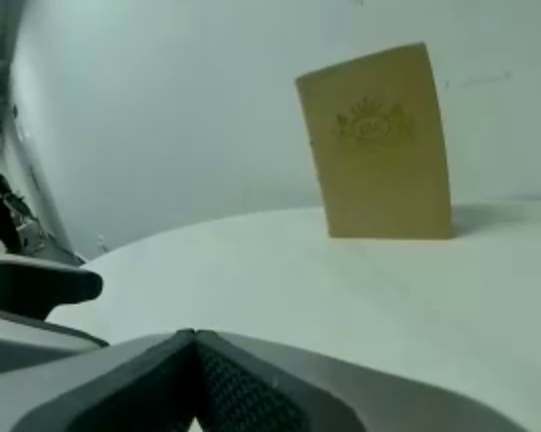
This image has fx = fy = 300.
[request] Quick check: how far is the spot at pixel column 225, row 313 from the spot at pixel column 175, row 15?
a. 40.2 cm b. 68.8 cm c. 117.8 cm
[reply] b
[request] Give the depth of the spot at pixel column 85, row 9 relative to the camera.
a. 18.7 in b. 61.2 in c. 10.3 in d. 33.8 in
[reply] d
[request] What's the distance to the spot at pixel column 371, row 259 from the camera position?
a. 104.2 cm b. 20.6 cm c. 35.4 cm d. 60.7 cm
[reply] c
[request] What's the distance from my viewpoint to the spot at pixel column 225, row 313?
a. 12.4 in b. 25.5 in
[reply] a
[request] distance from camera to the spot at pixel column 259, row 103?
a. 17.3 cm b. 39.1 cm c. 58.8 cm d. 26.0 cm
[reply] c
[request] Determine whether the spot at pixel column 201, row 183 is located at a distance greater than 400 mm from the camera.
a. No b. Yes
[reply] b
